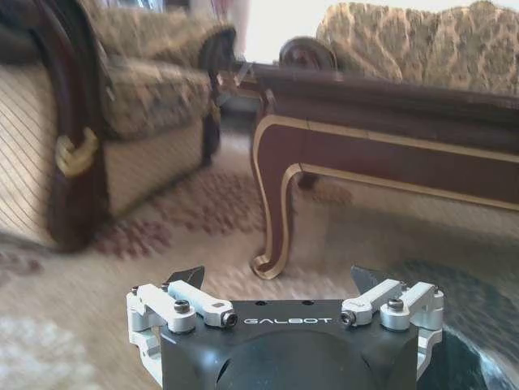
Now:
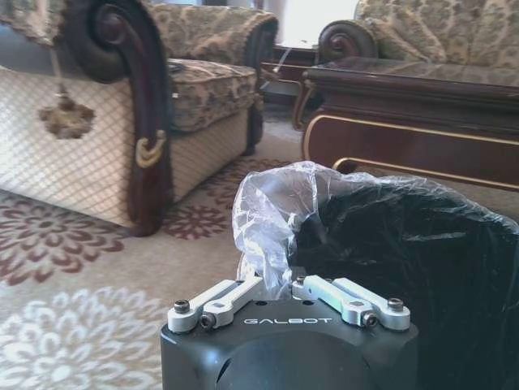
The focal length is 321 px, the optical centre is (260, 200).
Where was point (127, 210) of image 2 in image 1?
[47, 226]
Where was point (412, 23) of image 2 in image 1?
[370, 44]
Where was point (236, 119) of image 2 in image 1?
[189, 129]
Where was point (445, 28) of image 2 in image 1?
[402, 52]
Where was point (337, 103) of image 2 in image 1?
[288, 107]
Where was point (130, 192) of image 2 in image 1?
[50, 205]
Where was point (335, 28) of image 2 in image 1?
[296, 43]
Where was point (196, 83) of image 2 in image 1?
[138, 85]
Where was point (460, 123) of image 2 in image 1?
[417, 132]
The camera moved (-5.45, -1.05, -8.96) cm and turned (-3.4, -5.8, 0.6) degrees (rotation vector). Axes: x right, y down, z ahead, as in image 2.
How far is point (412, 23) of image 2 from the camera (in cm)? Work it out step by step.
Same point in image 1: (370, 44)
Lens distortion: small
With the camera's turn undone = (370, 44) rotated by (3.4, 5.8, -0.6) degrees = (410, 11)
Disparity in y = 11 - 23 = -12 px
Pixels from centre = 11 - 200 = -189 px
Depth = (focal length * move down - pixels from centre * move ahead) / disparity = (321 * (-1.05) - (-189) * (-8.96)) / (-12) = (-337.05 - 1693.44) / (-12) = -2030.49 / (-12) = 169.2 cm
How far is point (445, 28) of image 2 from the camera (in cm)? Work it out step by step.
Same point in image 1: (402, 52)
Lens distortion: small
With the camera's turn undone = (402, 52) rotated by (3.4, 5.8, -0.6) degrees = (446, 18)
Disparity in y = 18 - 28 = -10 px
Pixels from centre = 18 - 200 = -182 px
Depth = (focal length * move down - pixels from centre * move ahead) / disparity = (321 * (-1.05) - (-182) * (-8.96)) / (-10) = (-337.05 - 1630.72) / (-10) = -1967.77 / (-10) = 196.8 cm
